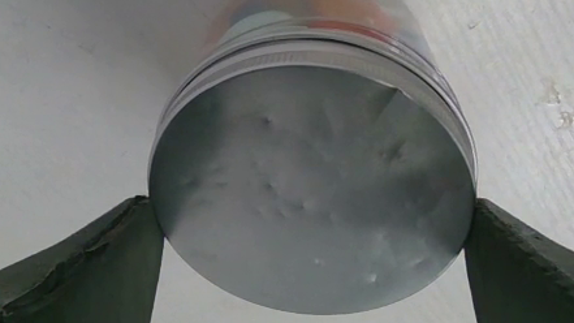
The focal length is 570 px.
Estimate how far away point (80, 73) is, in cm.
19.2
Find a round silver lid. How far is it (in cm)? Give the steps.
Location: (311, 177)
Edge pixels: (150, 177), (473, 177)
Size in the image = 473 - 150 = 323 px
True size ~ 7.6 cm
Distance = focal length * true size / size in the image = 570 * 7.6 / 323 = 13.4 cm
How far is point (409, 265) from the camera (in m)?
0.15
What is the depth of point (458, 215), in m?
0.14
